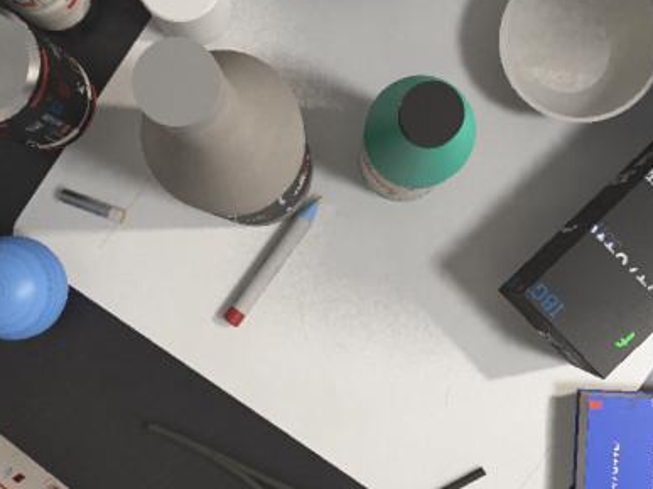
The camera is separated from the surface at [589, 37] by 59.0 centimetres.
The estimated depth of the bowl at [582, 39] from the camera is 59.0 centimetres.
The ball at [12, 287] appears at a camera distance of 52.9 centimetres.
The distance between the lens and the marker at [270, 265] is 58.1 centimetres.
